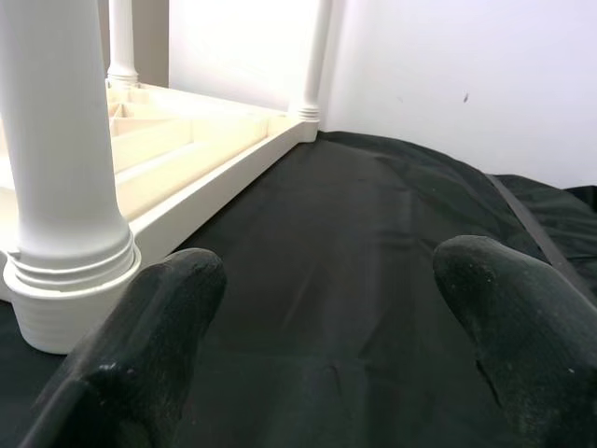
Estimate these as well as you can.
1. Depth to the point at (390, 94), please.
Roughly 60.8 centimeters.
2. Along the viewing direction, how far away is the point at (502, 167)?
I'd say 60.1 centimeters.
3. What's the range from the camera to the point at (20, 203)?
Roughly 15.8 centimeters.
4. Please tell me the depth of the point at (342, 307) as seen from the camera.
Looks like 22.8 centimeters.
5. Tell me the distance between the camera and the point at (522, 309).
6.8 centimeters.
